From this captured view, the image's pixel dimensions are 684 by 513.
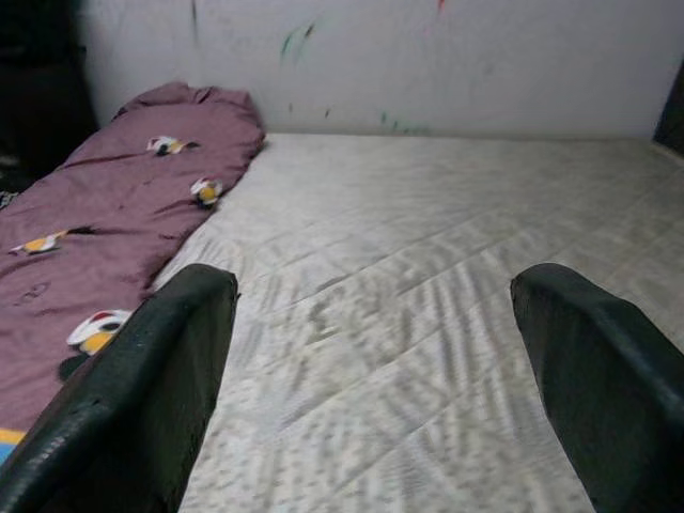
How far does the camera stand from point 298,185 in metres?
1.042

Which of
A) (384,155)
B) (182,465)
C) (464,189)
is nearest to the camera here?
(182,465)

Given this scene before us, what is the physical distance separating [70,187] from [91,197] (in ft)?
0.266

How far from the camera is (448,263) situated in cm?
76.5

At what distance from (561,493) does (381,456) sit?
177 millimetres

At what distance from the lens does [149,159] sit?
3.577 feet

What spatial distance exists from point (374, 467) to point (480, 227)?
0.559 m

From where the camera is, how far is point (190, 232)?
84.9 centimetres

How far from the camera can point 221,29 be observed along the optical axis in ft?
4.139

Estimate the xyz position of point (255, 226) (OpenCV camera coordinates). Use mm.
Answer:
(-176, -53, 877)

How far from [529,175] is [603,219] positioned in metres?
0.242

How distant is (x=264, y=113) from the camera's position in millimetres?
1376

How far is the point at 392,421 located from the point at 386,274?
0.943 feet

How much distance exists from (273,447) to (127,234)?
1.713 ft

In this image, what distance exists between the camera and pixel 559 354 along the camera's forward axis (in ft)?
0.277

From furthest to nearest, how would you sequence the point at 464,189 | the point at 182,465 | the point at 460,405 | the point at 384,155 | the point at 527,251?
1. the point at 384,155
2. the point at 464,189
3. the point at 527,251
4. the point at 460,405
5. the point at 182,465

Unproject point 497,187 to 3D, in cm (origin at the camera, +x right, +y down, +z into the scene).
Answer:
(36.4, -15.4, 103.5)

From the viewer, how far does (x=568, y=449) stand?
0.082m

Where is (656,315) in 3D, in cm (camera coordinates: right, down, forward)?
(46.6, 9.4, 65.3)

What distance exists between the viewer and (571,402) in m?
0.081

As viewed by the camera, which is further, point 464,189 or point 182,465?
point 464,189

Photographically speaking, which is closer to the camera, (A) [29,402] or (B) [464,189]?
(A) [29,402]

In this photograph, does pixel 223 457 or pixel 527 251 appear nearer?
pixel 223 457
